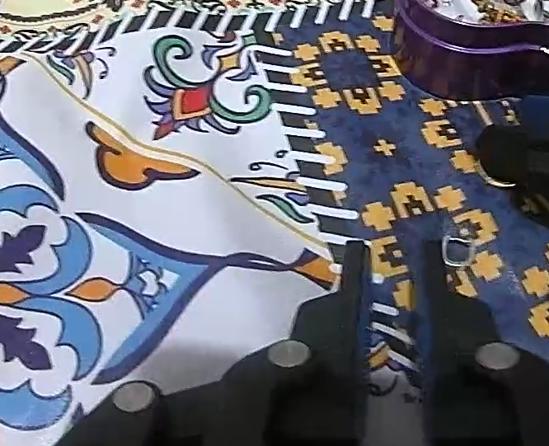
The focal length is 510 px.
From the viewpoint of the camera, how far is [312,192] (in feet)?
0.489

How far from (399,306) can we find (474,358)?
49 millimetres

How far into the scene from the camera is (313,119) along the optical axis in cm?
16.3

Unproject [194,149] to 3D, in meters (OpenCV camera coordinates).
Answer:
(-0.025, -0.022, 0.153)

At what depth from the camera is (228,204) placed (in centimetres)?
13.9

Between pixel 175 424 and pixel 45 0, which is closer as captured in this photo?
pixel 175 424

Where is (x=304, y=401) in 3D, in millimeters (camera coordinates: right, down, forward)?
(4, 29, 79)

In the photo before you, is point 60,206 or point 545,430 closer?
point 545,430

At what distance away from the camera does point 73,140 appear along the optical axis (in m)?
0.143

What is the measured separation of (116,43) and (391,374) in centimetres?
14.2

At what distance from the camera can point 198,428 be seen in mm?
77

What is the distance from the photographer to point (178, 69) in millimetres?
170

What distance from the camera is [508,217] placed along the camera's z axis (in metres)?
0.142

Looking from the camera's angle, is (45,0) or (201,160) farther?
(45,0)

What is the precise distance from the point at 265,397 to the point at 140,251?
2.33 inches

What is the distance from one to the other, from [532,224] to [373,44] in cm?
9.1

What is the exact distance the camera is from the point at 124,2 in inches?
7.05
